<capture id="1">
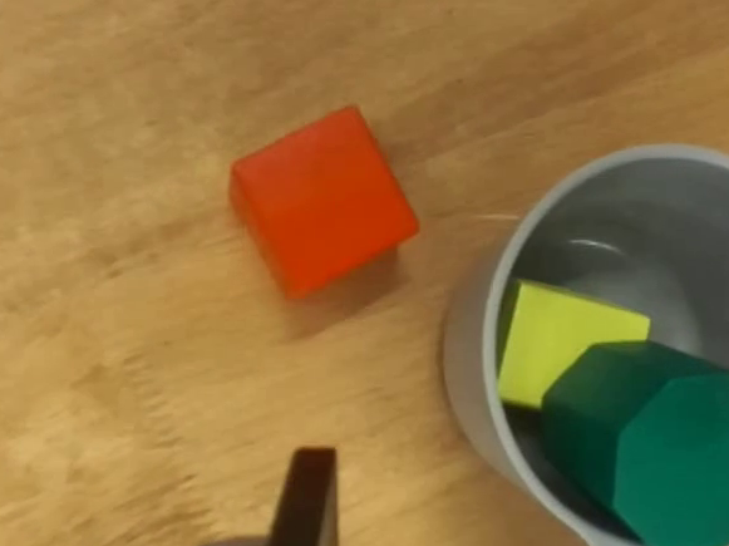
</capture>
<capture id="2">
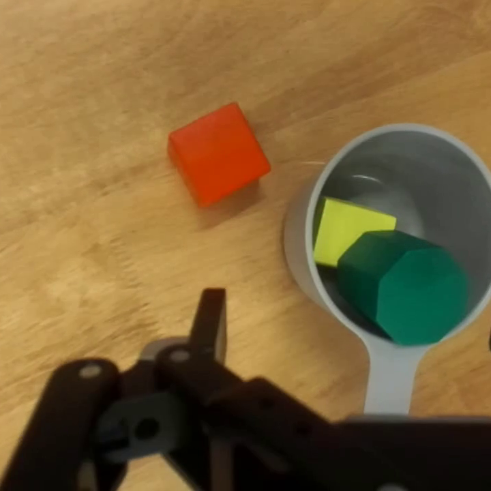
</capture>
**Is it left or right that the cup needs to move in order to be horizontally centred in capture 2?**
left

